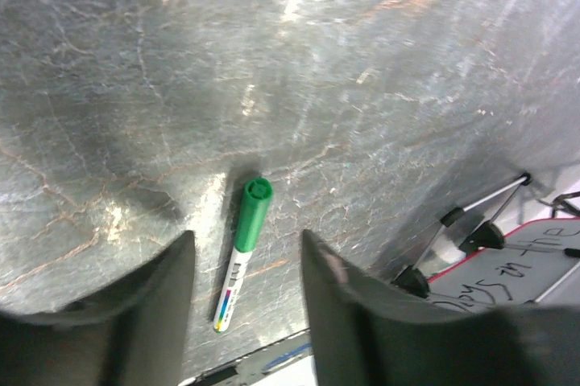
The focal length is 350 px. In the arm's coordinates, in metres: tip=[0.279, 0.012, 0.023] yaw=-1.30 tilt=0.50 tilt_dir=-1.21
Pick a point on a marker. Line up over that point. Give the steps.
Marker: pixel (257, 196)
Where the gripper would land: (228, 208)
Error right in the image ≈ 0.011 m
Error up in the image ≈ 0.009 m
Image right, in the arm's axes = (cos(yaw), sin(yaw)) = (cos(-1.30), sin(-1.30)) = (0.267, -0.964)
Image up, in the arm's axes = (-sin(yaw), cos(yaw)) = (0.964, 0.267)
Move = error right × image right + error up × image up = 0.011 × (0.267, -0.964) + 0.009 × (0.964, 0.267) = (0.012, -0.008) m
Target = tip + move = (0.279, 0.012) + (0.012, -0.008) = (0.291, 0.004) m
Distance to move = √(0.012² + (-0.008)²) = 0.014 m
Lined up before the move (within 0.02 m)? 0.014 < 0.02, so yes
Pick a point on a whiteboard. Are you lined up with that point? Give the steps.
Whiteboard: pixel (501, 277)
Where the gripper would land: (228, 208)
Error right in the image ≈ 0.324 m
Error up in the image ≈ -0.256 m
Image right, in the arm's axes = (cos(yaw), sin(yaw)) = (cos(-1.30), sin(-1.30)) = (0.267, -0.964)
Image up, in the arm's axes = (-sin(yaw), cos(yaw)) = (0.964, 0.267)
Move = error right × image right + error up × image up = 0.324 × (0.267, -0.964) + (-0.256) × (0.964, 0.267) = (-0.160, -0.381) m
Target = tip + move = (0.279, 0.012) + (-0.160, -0.381) = (0.119, -0.369) m
Distance to move = √((-0.160)² + (-0.381)²) = 0.413 m
Lined up (within 0.02 m)? 0.413 ≥ 0.02, so no
